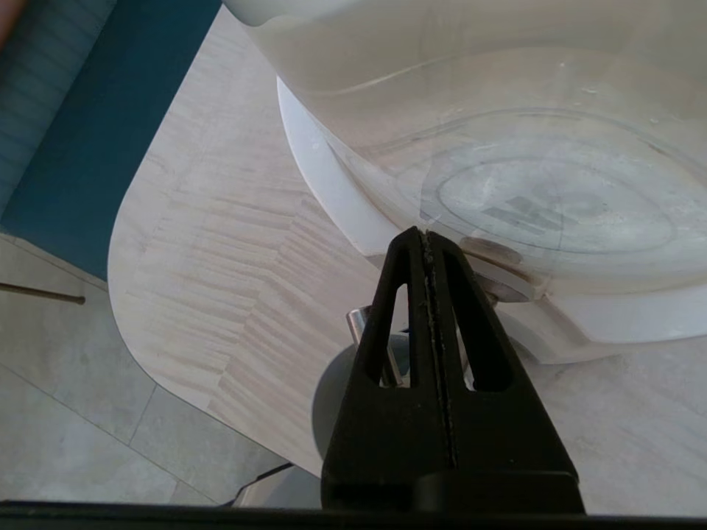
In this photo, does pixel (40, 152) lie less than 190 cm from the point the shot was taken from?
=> yes
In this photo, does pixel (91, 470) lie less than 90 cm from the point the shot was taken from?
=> no
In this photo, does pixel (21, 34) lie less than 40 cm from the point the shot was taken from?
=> no
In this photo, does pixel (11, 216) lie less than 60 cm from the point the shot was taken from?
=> no
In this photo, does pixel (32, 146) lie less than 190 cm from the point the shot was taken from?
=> yes
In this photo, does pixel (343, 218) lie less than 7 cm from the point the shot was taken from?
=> no
